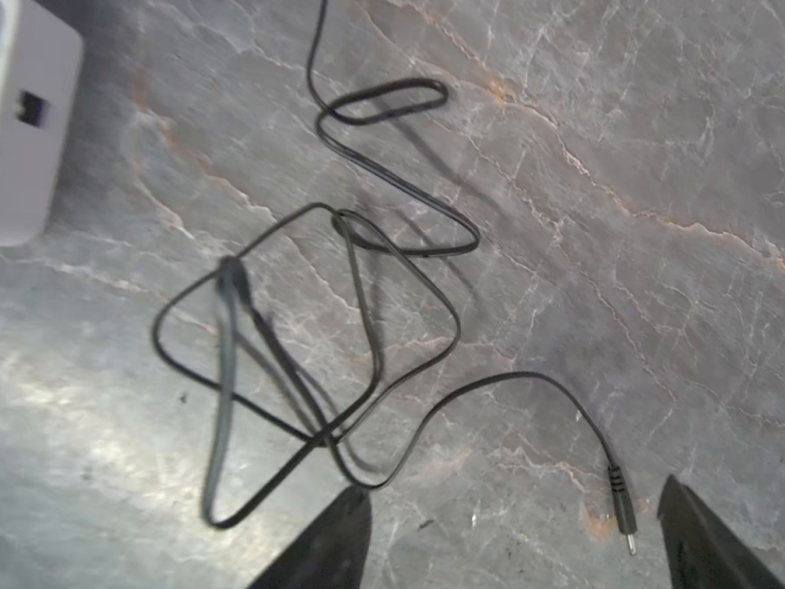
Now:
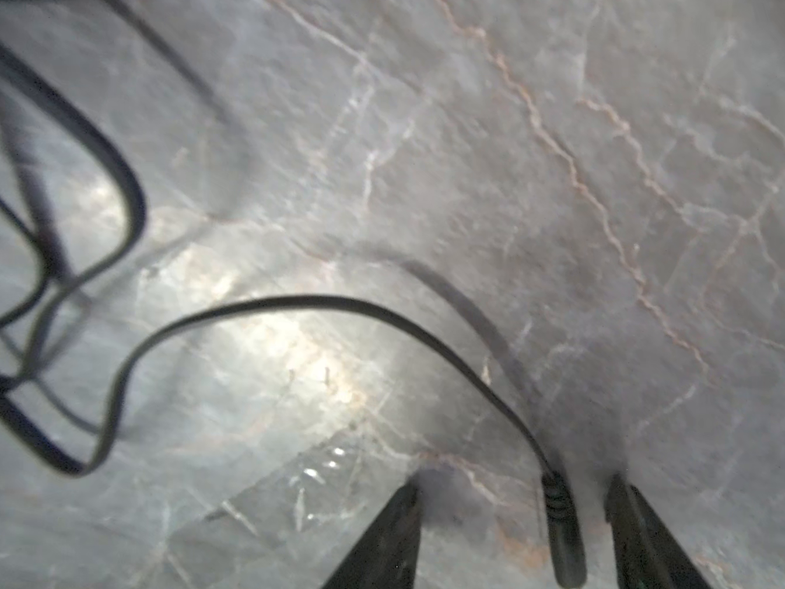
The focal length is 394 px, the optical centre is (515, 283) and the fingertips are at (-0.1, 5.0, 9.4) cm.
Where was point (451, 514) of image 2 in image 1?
[560, 504]
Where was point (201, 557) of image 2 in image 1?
[409, 560]
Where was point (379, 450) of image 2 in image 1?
[525, 463]
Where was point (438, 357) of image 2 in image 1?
[564, 400]
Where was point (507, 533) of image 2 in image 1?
[590, 513]
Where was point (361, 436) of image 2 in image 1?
[516, 455]
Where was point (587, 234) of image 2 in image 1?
[620, 339]
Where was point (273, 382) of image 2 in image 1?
[475, 426]
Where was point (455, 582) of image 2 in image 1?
[561, 555]
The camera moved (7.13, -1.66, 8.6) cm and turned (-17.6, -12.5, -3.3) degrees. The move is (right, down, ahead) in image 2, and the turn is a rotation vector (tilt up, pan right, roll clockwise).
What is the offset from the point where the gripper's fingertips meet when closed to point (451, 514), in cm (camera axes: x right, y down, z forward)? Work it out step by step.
Match in image 1: (560, 504)
Lens distortion: small
Without the rotation = (560, 504) rotated by (17.6, 12.5, 3.3) degrees = (632, 375)
Parallax in x = 632 - 451 = 181 px
Pixels from centre = 632 - 515 = 117 px
Depth = (focal length * move right - pixels from centre * move ahead) / parallax = (394 * 7.13 - 117 * 8.6) / 181 = (2809.22 - 1006.2) / 181 = 1803.02 / 181 = 10.0 cm
Right of the camera ≈ -1.6 cm
Down from the camera ≈ 5.5 cm
Offset = (right, down, depth) - fingertips = (-1.6, 5.5, 10.0) - (-0.1, 5.0, 9.4) = (-1.5, 0.5, 0.6) cm
Between the fingers? yes
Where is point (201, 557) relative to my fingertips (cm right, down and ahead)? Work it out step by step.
Match in image 1: (409, 560)
Lens distortion: small
Without the rotation = (409, 560) rotated by (17.6, 12.5, 3.3) degrees = (496, 398)
Parallax in x = 496 - 201 = 295 px
Pixels from centre = 496 - 515 = -19 px
Depth = (focal length * move right - pixels from centre * move ahead) / parallax = (394 * 7.13 - (-19) * 8.6) / 295 = (2809.22 - (-163.4)) / 295 = 2972.62 / 295 = 10.1 cm
Right of the camera ≈ -8.1 cm
Down from the camera ≈ 6.6 cm
Offset = (right, down, depth) - fingertips = (-8.1, 6.6, 10.1) - (-0.1, 5.0, 9.4) = (-8.0, 1.6, 0.7) cm
Between the fingers? no
